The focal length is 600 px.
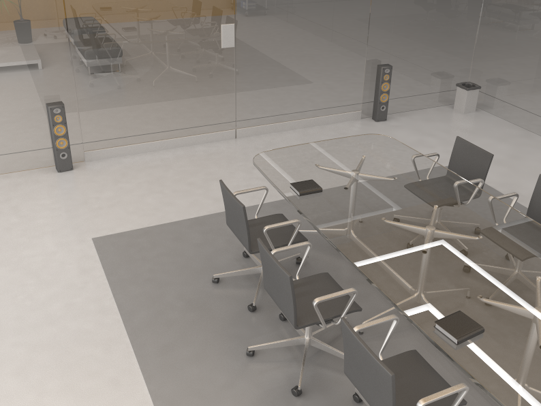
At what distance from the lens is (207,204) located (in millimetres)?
5603

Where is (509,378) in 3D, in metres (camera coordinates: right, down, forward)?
(1.07, 0.78, 2.73)

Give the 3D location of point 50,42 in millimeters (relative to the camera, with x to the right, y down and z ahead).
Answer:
(-2095, -1525, 5696)

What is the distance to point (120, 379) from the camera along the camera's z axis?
12.0 ft

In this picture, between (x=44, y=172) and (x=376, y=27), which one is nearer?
(x=44, y=172)

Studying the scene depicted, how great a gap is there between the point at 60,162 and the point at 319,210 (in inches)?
127

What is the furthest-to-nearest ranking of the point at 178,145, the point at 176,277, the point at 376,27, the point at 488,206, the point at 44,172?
the point at 376,27 > the point at 178,145 > the point at 44,172 > the point at 176,277 > the point at 488,206

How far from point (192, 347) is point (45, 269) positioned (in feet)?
4.84

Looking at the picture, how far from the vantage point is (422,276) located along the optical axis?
340 centimetres

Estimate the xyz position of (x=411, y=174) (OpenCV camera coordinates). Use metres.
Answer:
(1.07, -0.21, 4.56)

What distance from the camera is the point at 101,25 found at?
19.1 feet

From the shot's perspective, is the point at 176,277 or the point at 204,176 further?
the point at 204,176

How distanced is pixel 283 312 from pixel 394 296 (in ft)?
2.19

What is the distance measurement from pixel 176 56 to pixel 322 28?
5.74 ft

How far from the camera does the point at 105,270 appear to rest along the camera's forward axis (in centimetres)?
463

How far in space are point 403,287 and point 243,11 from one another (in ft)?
13.3

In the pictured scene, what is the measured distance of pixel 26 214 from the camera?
5364 millimetres

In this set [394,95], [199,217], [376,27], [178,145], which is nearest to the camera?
[199,217]

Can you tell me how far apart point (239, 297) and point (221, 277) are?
281 millimetres

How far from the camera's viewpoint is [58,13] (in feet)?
18.4

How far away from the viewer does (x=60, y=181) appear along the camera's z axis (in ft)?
19.5

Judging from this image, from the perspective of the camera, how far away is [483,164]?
15.8ft

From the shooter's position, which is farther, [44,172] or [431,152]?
[431,152]
